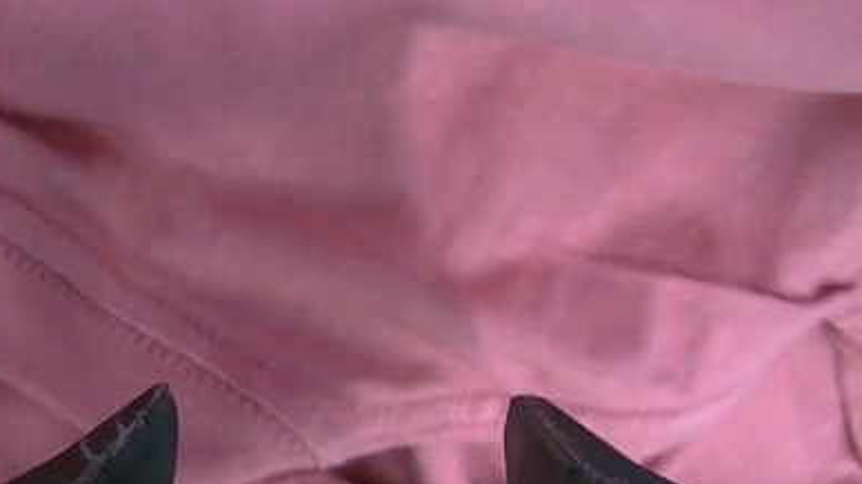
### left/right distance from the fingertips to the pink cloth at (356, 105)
Around 0.2 centimetres to the right.

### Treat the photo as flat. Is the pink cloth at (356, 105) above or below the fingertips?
In the photo, the pink cloth at (356, 105) is above the fingertips.

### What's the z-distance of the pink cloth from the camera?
The pink cloth sits about 15.5 centimetres away.

